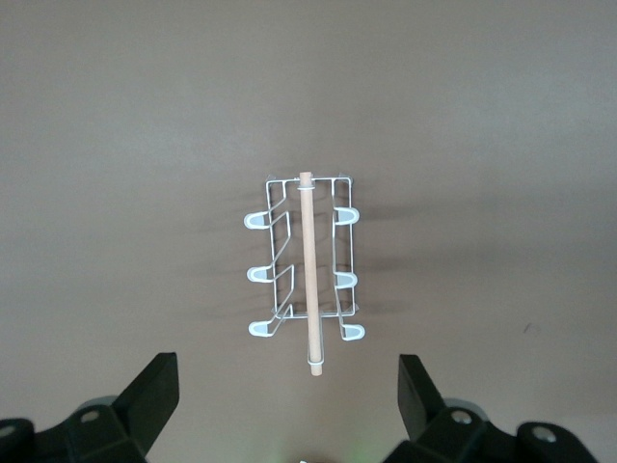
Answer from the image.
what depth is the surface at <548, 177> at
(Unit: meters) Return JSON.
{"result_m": 0.590}
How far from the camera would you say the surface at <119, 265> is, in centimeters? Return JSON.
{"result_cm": 62.6}
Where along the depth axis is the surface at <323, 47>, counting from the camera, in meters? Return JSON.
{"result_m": 0.562}
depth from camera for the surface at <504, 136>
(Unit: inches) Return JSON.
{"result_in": 22.8}
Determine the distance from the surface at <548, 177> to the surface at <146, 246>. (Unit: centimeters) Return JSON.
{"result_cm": 66.2}
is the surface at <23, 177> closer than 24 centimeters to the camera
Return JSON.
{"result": false}
